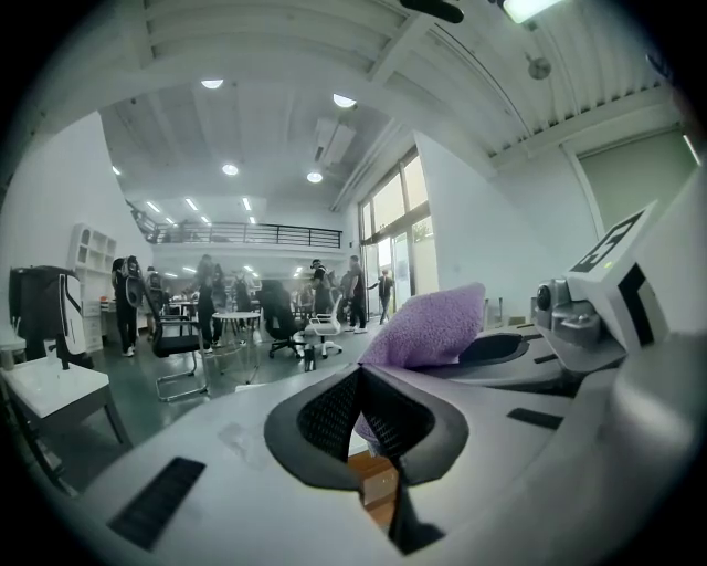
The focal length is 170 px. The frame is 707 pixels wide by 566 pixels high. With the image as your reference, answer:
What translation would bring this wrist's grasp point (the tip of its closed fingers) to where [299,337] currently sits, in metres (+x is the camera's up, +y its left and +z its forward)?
(-0.828, 0.895, 2.422)

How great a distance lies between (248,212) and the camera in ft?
16.73

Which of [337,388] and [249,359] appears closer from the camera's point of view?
[337,388]

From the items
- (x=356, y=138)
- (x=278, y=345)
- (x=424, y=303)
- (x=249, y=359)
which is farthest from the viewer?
(x=356, y=138)

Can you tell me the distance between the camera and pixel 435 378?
0.08 meters

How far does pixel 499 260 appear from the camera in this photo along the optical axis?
1.75 meters

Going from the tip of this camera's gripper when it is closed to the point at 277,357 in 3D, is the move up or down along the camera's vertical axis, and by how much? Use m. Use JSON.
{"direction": "down", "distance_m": 0.965}

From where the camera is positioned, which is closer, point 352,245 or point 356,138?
point 356,138

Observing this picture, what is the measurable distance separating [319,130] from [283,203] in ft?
9.81

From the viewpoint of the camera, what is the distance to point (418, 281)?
3505 mm

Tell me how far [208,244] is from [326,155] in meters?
4.82

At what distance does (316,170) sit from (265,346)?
5.07 meters

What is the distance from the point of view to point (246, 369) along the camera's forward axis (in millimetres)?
1569

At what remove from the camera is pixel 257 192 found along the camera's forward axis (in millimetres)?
5023

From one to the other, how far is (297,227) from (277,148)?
8.942ft

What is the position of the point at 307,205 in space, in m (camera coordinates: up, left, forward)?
(2.956, 1.811, 5.886)

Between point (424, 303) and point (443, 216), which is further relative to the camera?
point (443, 216)

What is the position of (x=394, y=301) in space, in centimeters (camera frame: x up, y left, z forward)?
(-47.4, -101.3, 420.1)

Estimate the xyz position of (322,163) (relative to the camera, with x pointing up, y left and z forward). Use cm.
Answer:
(360.8, 100.3, 435.3)

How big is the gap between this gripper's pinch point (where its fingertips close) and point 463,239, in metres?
2.76

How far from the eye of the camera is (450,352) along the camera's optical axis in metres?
0.10

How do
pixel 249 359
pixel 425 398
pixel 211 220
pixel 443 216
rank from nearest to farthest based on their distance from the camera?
pixel 425 398, pixel 249 359, pixel 443 216, pixel 211 220

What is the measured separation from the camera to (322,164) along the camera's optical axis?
14.398ft

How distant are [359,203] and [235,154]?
437.1 centimetres

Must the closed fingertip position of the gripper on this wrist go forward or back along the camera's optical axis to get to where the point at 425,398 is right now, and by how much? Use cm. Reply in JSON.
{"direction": "back", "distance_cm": 4.7}

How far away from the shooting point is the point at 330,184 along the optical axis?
532.2cm

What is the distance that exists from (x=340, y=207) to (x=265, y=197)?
2.83 m
